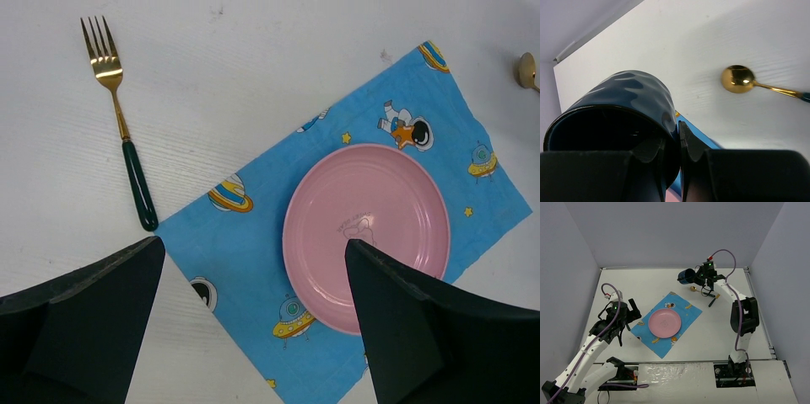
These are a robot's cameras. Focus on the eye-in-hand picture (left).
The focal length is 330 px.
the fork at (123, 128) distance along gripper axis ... 163 mm
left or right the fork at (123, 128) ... Left
